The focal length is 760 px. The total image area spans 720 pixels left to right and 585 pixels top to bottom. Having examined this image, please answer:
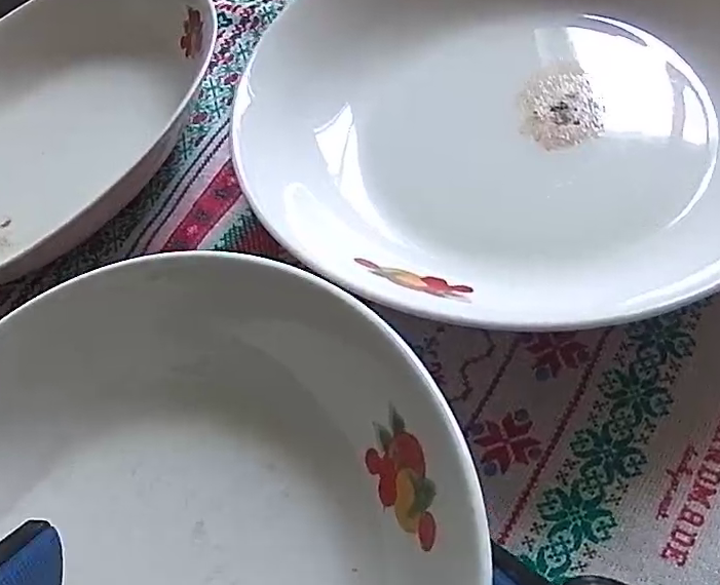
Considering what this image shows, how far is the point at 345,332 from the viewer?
6.25 inches

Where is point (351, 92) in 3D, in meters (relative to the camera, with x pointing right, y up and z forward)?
(-0.002, 0.069, 0.258)

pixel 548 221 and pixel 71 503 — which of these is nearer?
pixel 71 503

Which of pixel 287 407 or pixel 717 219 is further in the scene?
pixel 717 219

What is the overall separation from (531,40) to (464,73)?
29 mm

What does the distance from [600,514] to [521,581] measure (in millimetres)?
67

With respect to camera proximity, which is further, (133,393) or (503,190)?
(503,190)

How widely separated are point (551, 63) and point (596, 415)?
131 mm

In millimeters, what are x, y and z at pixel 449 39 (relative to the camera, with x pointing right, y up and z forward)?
(34, 93, 271)

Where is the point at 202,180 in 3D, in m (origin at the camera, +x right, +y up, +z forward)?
(-0.055, 0.041, 0.269)

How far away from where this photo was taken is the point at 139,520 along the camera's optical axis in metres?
0.170

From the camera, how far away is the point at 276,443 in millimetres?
168

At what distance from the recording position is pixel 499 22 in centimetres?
27.0

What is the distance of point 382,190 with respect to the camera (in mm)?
239

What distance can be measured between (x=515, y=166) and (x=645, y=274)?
0.061m

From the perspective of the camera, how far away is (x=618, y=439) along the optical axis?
0.583 ft

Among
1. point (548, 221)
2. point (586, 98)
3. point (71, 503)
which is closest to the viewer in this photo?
point (71, 503)

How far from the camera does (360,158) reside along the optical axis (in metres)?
0.245

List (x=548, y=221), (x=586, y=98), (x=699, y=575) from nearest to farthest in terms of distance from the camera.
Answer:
(x=699, y=575) → (x=548, y=221) → (x=586, y=98)

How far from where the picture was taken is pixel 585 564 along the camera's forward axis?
0.534ft

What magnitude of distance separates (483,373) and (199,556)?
86mm

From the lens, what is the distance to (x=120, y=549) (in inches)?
6.57

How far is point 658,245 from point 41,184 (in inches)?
9.26
